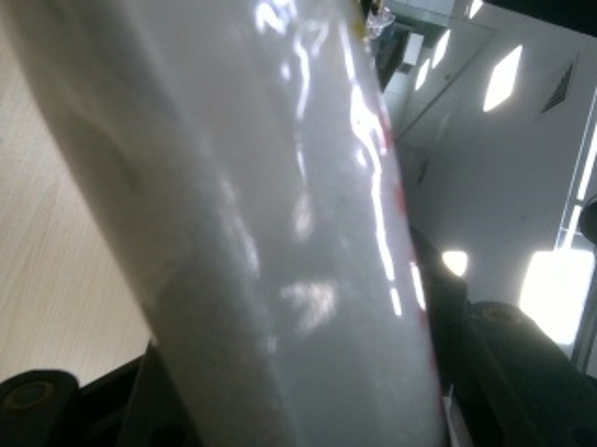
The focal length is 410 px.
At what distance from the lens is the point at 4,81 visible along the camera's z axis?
0.188m

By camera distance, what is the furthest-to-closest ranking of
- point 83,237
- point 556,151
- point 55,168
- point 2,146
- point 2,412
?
point 556,151 > point 83,237 > point 55,168 > point 2,146 > point 2,412

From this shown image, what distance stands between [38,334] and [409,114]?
1763 millimetres

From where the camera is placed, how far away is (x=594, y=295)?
2.949ft

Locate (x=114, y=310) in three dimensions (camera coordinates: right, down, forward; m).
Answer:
(-0.190, 0.090, 0.410)

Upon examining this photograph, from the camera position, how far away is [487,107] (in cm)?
144.0

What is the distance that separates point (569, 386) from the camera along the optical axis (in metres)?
0.058

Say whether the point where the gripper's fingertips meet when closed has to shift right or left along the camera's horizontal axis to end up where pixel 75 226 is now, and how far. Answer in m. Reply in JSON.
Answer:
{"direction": "left", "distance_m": 0.167}

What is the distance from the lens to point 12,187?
0.702ft

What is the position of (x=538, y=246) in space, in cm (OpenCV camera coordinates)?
(64.4, 6.3, 111.1)

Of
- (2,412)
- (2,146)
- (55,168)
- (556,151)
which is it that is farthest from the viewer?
(556,151)

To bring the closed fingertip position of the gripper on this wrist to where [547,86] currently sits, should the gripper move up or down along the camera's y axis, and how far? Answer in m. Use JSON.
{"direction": "up", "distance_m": 0.392}

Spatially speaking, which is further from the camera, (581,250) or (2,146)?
(581,250)

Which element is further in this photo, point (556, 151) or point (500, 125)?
point (500, 125)

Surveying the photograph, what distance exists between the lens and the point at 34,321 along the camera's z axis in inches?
10.80

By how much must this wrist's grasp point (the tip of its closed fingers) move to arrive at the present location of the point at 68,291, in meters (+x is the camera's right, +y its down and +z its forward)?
(-0.183, 0.044, 0.193)

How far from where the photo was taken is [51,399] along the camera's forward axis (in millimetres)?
58

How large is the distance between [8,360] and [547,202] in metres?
1.200

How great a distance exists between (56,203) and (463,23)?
157.6cm

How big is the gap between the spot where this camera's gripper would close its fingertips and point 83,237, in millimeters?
253

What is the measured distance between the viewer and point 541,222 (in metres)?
1.105

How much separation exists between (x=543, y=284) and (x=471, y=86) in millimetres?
828

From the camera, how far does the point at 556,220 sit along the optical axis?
1052mm

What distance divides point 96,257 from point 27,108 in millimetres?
159

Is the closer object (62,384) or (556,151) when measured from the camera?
(62,384)

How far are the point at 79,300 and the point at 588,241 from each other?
1033 millimetres

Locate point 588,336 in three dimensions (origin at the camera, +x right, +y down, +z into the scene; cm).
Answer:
(65.3, 25.5, 93.2)
